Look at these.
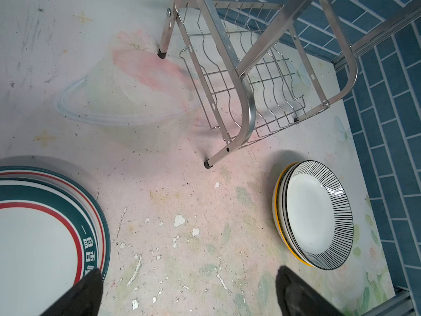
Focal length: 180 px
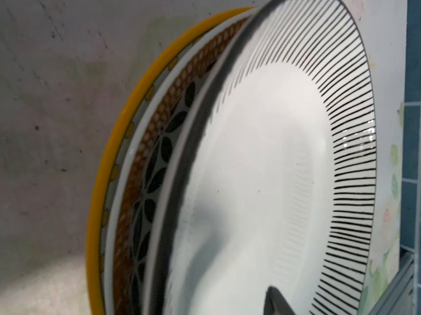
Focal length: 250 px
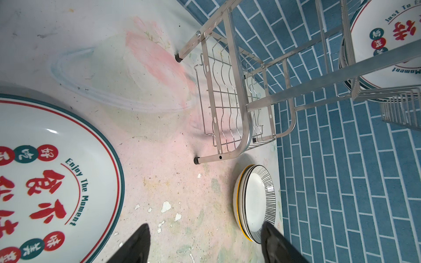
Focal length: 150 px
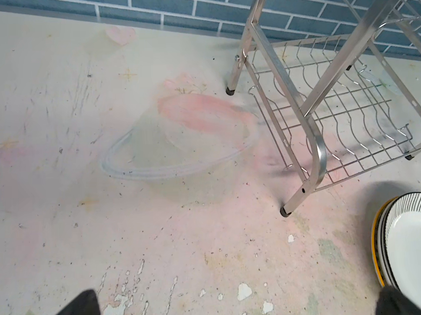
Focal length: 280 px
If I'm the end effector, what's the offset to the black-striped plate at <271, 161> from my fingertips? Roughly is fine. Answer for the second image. right by 0.03 m, up by 0.02 m and forward by 0.06 m
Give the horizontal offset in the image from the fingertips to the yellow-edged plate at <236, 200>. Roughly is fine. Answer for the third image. right by 0.08 m
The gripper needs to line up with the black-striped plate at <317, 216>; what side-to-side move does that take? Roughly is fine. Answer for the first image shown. right by 0.29 m
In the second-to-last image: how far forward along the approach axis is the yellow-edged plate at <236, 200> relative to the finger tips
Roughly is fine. 0.21 m
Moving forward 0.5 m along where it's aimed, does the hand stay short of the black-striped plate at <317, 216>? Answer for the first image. no
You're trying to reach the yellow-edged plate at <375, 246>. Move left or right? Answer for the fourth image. right
